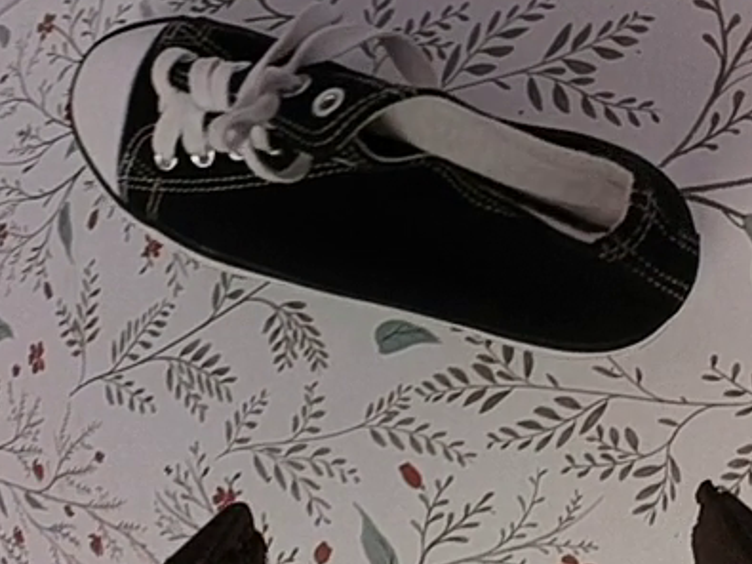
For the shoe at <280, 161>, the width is 0.08m.
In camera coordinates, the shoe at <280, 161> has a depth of 0.18m.
